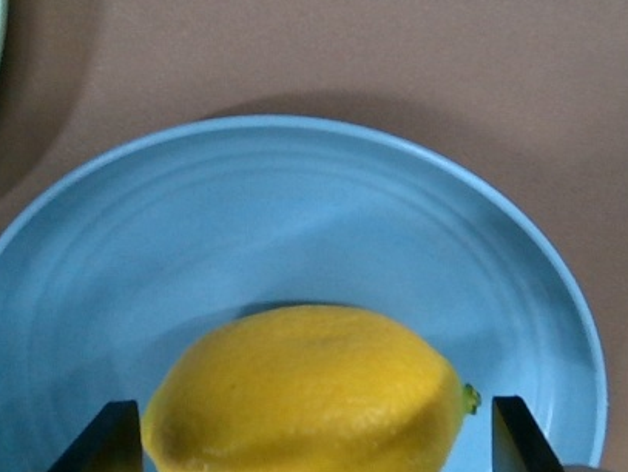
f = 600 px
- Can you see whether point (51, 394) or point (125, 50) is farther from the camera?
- point (51, 394)
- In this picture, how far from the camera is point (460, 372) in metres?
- 0.19 m
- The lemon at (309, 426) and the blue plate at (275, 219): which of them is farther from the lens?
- the blue plate
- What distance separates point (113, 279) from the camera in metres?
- 0.19 m
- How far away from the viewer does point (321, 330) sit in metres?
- 0.16 m
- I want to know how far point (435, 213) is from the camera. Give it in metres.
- 0.17 m
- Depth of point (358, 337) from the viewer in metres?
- 0.16 m
